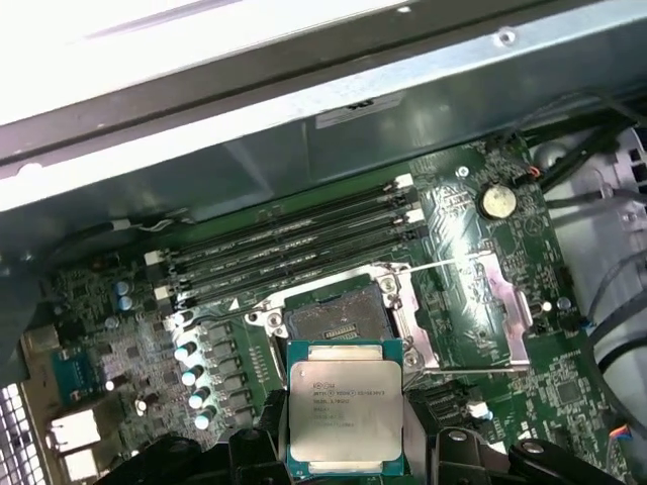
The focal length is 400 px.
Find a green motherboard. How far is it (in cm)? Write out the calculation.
Pixel: (189, 288)
Endpoints: (55, 311), (575, 304)
Apparent size = √((575 - 55)² + (311 - 304)²) = 520 px
Real size ≈ 31.3 cm
Distance = focal length × real size / apparent size = 400 × 31.3 / 520 = 24.1 cm
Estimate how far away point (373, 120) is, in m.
0.151
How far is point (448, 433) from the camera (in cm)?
11.0
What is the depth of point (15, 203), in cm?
9.2
